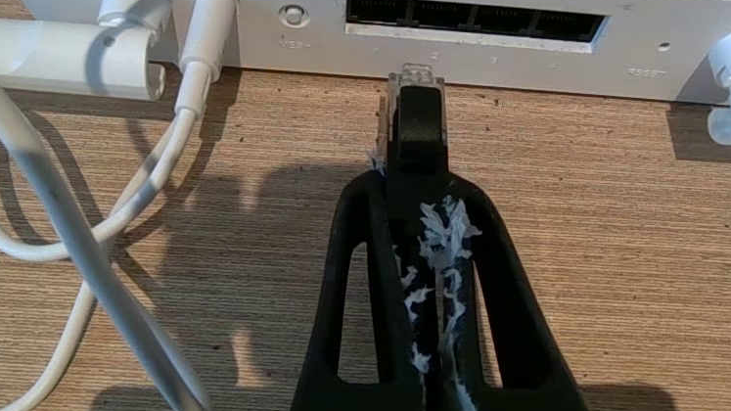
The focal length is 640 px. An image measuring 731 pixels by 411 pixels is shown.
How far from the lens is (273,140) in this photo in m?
0.145

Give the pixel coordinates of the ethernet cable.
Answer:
(415, 129)

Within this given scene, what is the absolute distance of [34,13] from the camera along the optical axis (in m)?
0.144

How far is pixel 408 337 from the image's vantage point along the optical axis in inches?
3.39

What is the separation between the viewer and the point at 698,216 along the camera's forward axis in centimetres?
14.2

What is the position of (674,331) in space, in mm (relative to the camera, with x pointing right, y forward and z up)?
(63, 129, -26)

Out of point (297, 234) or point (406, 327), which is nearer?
point (406, 327)

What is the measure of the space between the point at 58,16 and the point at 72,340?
7.3 cm

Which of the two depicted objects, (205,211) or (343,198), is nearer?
(343,198)

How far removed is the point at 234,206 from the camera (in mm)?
137

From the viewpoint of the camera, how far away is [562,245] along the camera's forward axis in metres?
0.137

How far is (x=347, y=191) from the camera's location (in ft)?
0.373

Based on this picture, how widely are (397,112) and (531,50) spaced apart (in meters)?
0.046

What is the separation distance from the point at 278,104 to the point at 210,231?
0.035 m

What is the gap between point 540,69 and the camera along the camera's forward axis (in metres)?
0.148

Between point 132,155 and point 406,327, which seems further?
point 132,155

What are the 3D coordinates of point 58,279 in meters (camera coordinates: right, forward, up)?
(-0.063, 0.128, -0.015)

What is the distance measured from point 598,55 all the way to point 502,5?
28 mm
